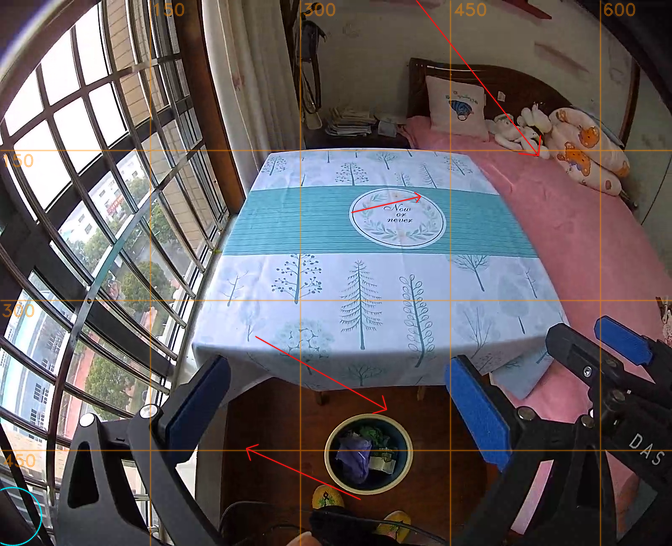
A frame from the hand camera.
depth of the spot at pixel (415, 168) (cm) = 64.2
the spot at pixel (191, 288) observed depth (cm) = 82.3
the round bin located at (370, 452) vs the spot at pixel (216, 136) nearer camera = round bin located at (370, 452)
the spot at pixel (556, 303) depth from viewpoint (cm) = 35.7
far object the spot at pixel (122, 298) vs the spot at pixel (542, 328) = spot at pixel (122, 298)
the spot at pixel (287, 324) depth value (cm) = 37.6
